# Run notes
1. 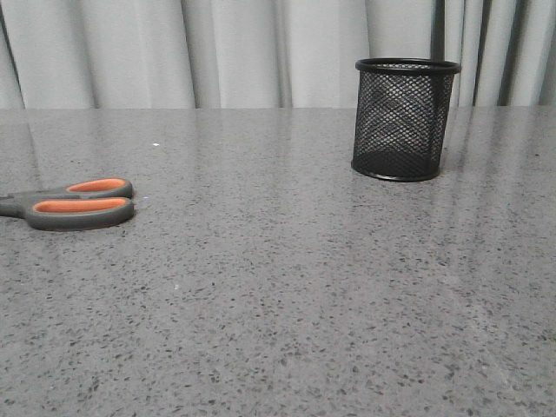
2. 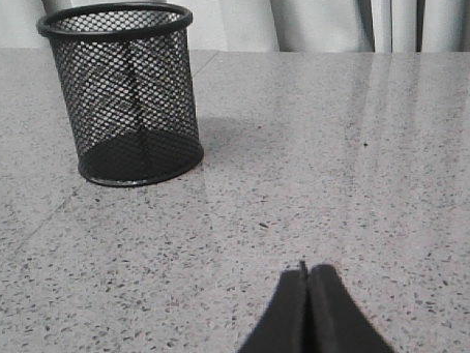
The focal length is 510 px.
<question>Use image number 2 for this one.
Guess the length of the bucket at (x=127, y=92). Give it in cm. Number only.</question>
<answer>12.8</answer>
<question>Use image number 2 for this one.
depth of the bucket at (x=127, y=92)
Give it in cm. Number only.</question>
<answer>29.9</answer>
